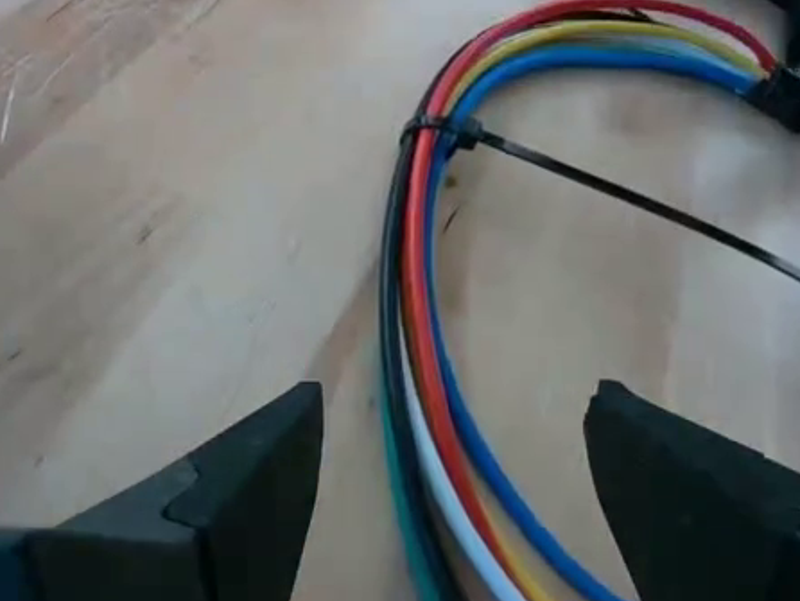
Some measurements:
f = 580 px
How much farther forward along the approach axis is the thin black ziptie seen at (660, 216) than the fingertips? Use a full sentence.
Along where the gripper points, the separation between its tips and the thin black ziptie seen at (660, 216) is 12 centimetres.
